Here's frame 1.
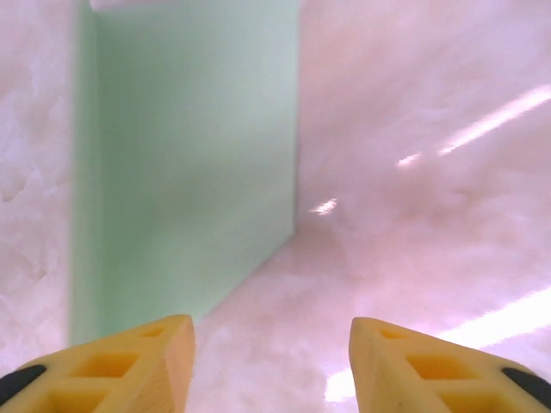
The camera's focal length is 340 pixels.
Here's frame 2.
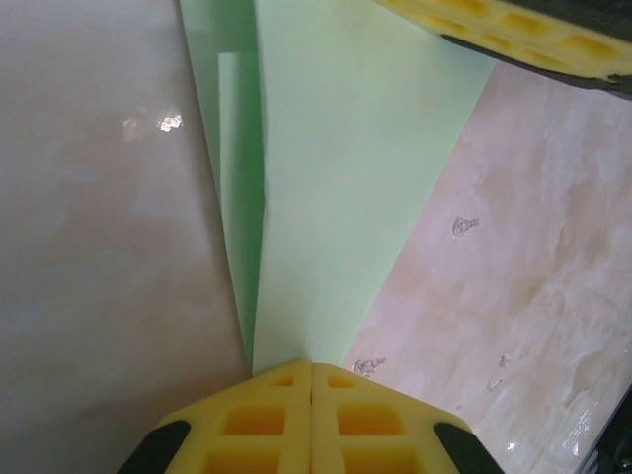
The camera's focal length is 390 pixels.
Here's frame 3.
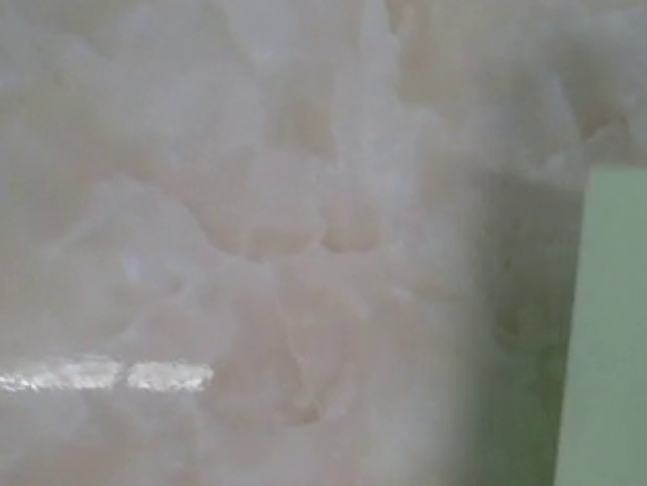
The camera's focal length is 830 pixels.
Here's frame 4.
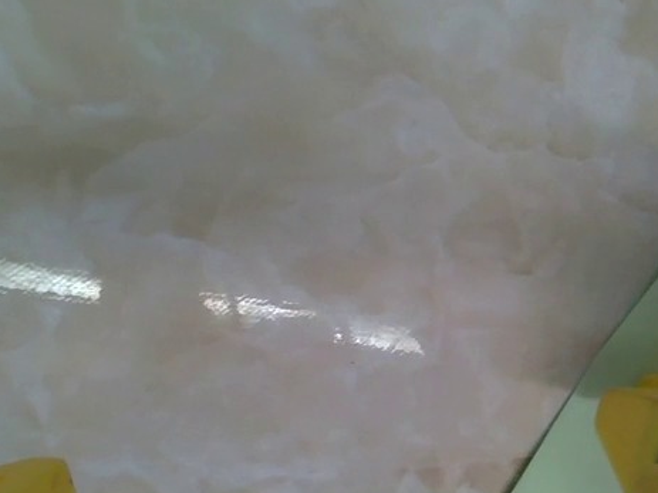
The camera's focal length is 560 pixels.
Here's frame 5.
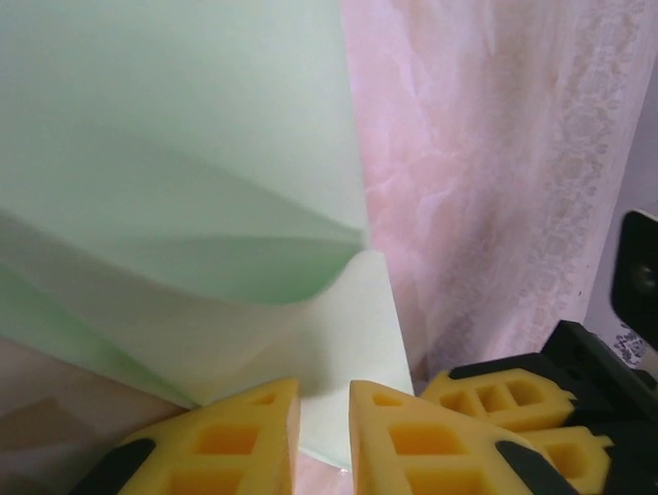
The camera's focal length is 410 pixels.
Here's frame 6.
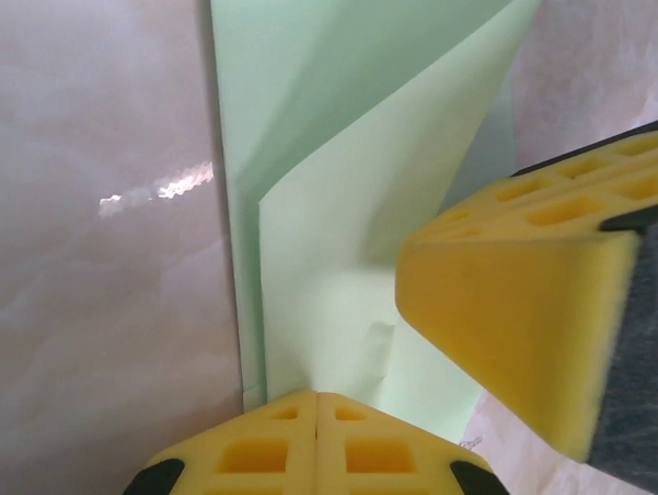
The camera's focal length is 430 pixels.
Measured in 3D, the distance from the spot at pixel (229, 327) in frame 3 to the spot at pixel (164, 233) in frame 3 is 2.8 cm.
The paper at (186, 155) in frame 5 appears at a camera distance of 6.5 cm.
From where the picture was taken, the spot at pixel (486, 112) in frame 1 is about 11.9 cm away.
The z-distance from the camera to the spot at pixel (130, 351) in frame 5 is 6.5 cm.
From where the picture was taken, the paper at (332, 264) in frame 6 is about 9.3 cm away.
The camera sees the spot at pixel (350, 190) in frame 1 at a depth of 13.4 cm.
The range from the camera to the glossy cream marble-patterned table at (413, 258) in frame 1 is 13.1 cm.
